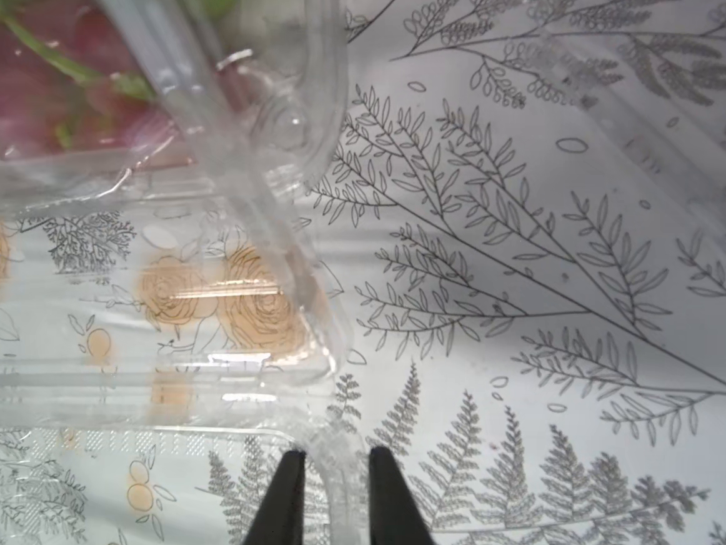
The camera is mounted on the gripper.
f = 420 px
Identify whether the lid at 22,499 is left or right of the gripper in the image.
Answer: left
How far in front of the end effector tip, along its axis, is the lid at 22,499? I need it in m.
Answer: 0.059 meters
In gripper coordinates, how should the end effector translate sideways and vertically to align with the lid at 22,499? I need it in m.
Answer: 0.144 meters left, 0.103 meters down
